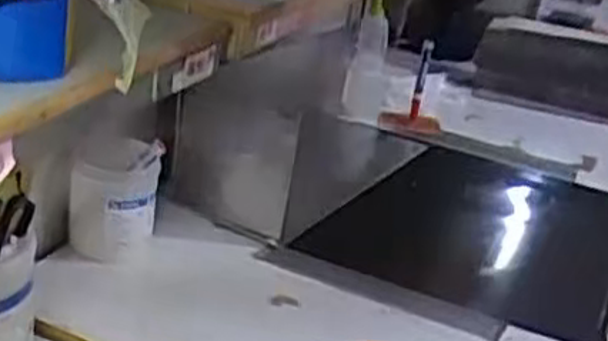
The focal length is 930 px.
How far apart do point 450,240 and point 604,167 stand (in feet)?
1.085

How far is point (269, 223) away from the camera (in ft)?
4.277

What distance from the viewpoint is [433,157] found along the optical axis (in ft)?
4.897

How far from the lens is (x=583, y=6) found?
98.56 inches

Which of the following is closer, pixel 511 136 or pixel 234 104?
pixel 234 104

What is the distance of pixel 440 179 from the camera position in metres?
1.426

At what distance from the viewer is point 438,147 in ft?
5.161

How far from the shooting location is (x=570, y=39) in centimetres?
181.7

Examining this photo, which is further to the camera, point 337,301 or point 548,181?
point 548,181

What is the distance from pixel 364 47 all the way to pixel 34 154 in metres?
0.781

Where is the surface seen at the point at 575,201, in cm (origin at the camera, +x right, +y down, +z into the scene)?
(40.0, 4.7, 139.0)

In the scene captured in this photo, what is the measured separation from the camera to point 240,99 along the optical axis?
1.123m

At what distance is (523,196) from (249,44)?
2.730ft

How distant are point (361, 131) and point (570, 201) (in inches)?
14.64

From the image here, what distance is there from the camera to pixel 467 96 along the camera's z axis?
1794mm

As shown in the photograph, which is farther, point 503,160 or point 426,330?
point 503,160

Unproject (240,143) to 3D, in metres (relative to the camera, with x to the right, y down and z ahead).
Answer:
(-0.082, -0.035, 1.199)

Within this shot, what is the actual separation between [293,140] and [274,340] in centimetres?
27.5

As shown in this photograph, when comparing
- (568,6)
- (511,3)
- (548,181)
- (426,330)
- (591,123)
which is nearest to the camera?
(426,330)

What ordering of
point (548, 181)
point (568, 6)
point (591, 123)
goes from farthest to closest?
point (568, 6)
point (591, 123)
point (548, 181)

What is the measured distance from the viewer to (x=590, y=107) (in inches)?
67.33

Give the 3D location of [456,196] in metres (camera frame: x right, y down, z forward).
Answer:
(0.229, 0.039, 1.415)

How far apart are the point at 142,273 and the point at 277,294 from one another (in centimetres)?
16.1
